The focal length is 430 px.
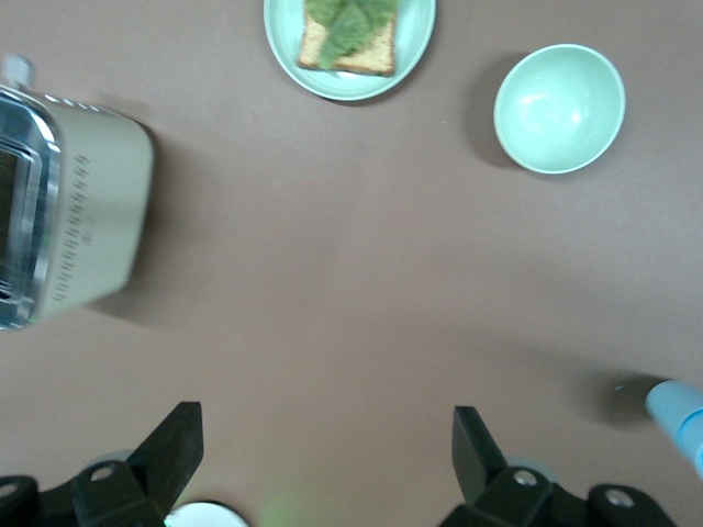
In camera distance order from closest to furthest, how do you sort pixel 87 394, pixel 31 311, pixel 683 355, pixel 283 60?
pixel 31 311
pixel 283 60
pixel 683 355
pixel 87 394

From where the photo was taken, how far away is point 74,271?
0.48 metres

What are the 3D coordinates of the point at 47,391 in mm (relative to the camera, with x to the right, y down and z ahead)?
(-492, 198, 676)

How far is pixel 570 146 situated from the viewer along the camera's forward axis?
1.616ft

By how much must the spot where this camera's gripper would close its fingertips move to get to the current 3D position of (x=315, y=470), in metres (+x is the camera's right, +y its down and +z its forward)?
(-0.050, 0.248, 0.486)

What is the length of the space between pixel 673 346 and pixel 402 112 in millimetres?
464

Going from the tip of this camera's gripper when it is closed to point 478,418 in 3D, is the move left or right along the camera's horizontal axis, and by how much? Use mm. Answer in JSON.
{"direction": "right", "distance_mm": 51}

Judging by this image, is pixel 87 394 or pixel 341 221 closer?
pixel 341 221

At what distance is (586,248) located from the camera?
1.764 ft

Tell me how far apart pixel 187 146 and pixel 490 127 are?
39.5 cm

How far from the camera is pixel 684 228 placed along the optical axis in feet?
1.70

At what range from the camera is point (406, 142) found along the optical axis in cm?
53.6

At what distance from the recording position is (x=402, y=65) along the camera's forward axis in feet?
1.65

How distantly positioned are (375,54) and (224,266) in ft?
1.11

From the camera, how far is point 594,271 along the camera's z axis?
54.2 cm

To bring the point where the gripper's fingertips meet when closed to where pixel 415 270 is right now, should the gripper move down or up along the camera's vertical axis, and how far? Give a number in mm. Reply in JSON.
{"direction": "up", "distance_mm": 59}

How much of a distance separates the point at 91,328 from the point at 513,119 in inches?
26.05

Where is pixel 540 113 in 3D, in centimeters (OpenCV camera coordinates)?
(22.0, -18.3, 50.1)

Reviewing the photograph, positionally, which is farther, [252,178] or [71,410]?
[71,410]

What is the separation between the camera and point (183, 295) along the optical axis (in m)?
0.61

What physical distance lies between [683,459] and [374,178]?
22.52 inches

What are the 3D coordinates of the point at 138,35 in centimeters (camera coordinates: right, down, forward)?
(-28.0, -30.1, 54.6)

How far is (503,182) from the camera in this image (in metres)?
0.53

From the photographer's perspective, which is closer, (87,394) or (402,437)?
(402,437)

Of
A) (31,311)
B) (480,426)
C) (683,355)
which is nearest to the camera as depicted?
(480,426)

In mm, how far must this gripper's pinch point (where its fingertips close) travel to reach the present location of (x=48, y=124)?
421

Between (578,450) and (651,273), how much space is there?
26.5 cm
